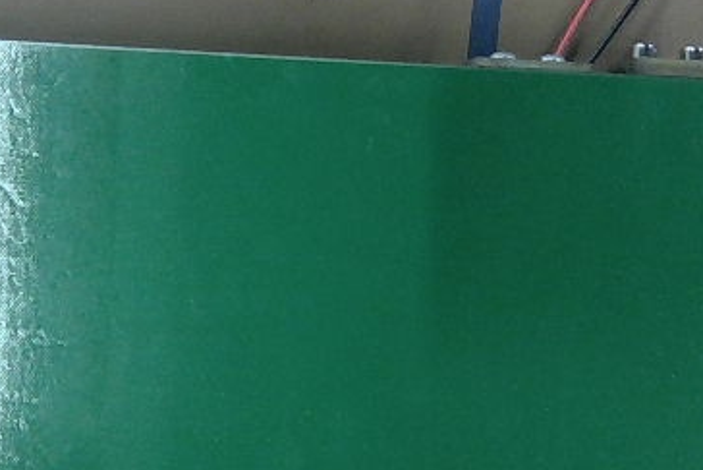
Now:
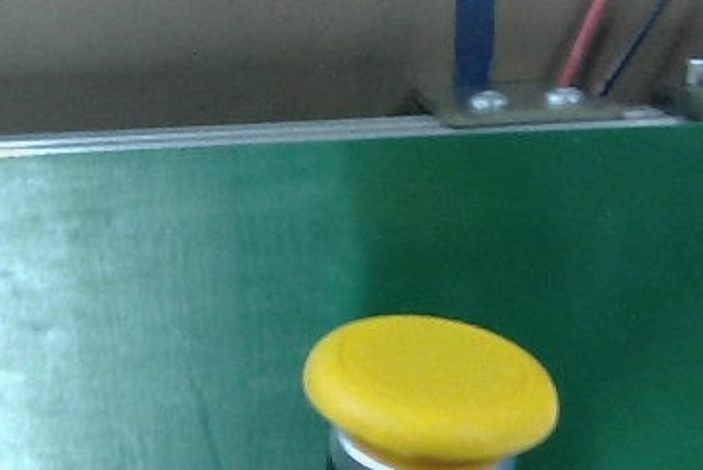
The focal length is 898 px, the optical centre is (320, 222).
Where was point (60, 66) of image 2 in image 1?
[179, 33]
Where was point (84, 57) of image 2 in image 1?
[197, 27]
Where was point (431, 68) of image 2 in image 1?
[449, 62]
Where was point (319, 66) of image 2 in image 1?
[369, 52]
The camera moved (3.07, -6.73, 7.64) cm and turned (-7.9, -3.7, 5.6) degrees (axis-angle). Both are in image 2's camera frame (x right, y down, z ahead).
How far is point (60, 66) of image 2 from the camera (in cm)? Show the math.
Same point in image 1: (179, 33)
Lens distortion: small
Corrected for the turn = (179, 33) rotated by (7.9, 3.7, -5.6) degrees = (209, -86)
Shift in y = -86 - 66 = -152 px
Pixels from centre = -86 - 222 = -308 px
Depth = (focal length * move down - pixels from centre * move ahead) / shift = (898 * (-6.73) - (-308) * 7.64) / (-152) = (-6043.54 - (-2353.12)) / (-152) = -3690.42 / (-152) = 24.3 cm
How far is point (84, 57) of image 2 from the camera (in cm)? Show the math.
Same point in image 1: (197, 27)
Lens distortion: small
Corrected for the turn = (197, 27) rotated by (7.9, 3.7, -5.6) degrees = (227, -95)
Shift in y = -95 - 57 = -152 px
Pixels from centre = -95 - 222 = -317 px
Depth = (focal length * move down - pixels from centre * move ahead) / shift = (898 * (-6.73) - (-317) * 7.64) / (-152) = (-6043.54 - (-2421.88)) / (-152) = -3621.66 / (-152) = 23.8 cm
